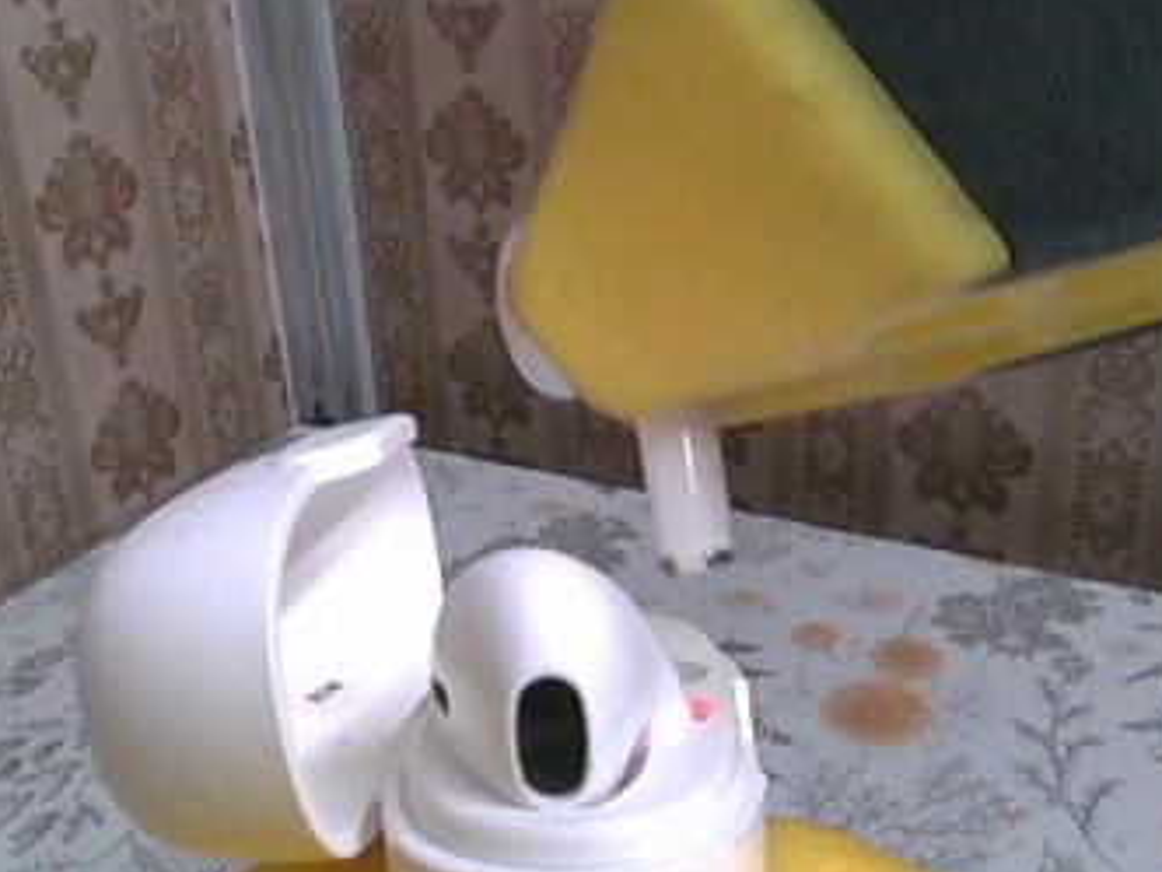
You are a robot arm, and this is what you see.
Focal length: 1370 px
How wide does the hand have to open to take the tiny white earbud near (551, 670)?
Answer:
1.2 cm
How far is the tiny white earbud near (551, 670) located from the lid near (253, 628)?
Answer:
1.4 cm
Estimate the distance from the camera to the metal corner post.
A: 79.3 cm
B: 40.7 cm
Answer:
A: 79.3 cm
